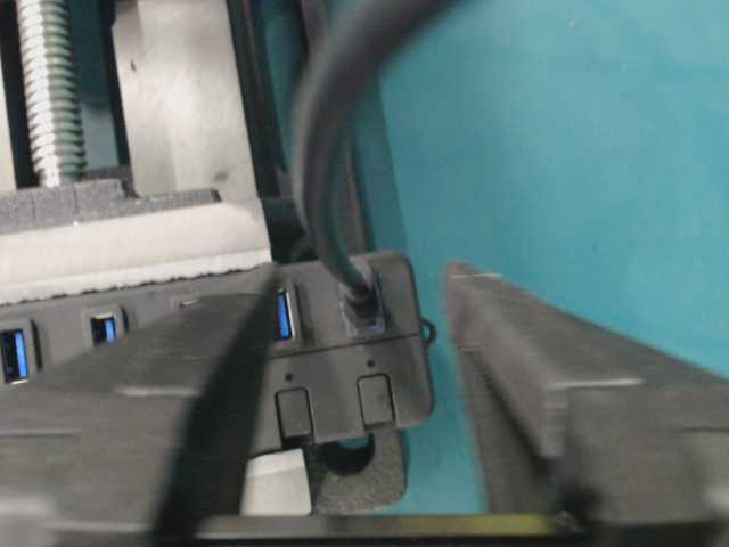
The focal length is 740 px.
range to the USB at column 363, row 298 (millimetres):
167
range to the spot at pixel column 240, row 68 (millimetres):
216
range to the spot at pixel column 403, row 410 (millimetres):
187
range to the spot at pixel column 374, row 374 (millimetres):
187
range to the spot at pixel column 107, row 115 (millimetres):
237
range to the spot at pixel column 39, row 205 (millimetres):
185
